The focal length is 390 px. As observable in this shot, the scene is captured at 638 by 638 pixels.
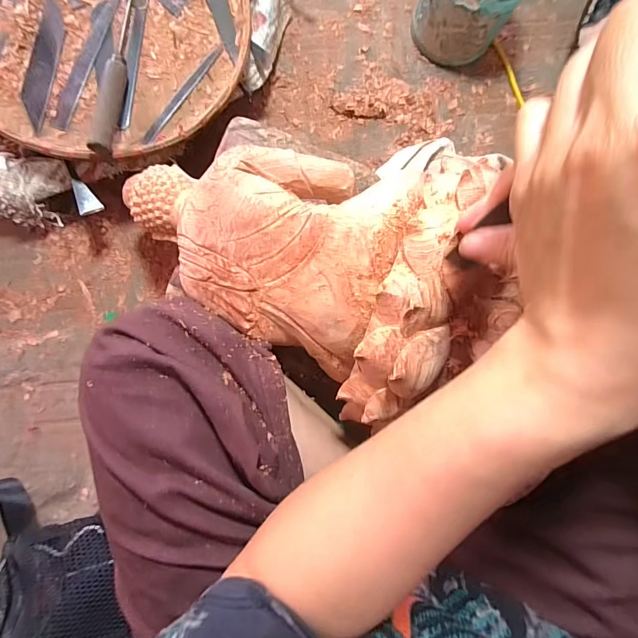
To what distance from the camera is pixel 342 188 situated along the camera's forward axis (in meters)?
0.300

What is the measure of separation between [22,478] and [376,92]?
61.5 cm

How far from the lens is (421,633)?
0.270 metres

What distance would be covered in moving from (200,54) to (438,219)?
31.7 centimetres

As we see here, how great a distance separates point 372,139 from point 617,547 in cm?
44.0

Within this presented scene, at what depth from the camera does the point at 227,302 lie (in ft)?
1.016

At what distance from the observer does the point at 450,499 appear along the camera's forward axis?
0.164 metres

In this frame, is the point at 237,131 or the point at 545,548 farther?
the point at 237,131

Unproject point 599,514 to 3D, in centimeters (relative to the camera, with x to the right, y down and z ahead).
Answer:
(17.1, 11.8, 26.0)

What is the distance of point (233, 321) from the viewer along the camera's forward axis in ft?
1.037

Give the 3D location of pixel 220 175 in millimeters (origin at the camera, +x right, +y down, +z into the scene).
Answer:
(-77, -114, 291)

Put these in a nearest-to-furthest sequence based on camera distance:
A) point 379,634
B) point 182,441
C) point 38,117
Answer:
point 379,634, point 182,441, point 38,117

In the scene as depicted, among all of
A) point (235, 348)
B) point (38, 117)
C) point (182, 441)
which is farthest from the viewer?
point (38, 117)

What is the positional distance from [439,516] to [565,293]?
0.102 meters

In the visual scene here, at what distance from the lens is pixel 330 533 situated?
19.5 centimetres

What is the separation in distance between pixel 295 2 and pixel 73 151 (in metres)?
0.352

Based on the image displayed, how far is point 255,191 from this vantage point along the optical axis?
11.26 inches

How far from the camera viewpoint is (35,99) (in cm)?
34.8

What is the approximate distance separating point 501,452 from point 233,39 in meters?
0.436

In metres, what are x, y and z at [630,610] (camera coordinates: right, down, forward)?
(0.187, 0.174, 0.263)

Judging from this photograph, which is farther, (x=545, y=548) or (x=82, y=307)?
(x=82, y=307)

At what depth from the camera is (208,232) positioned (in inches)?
11.55

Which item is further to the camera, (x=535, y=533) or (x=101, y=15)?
(x=101, y=15)
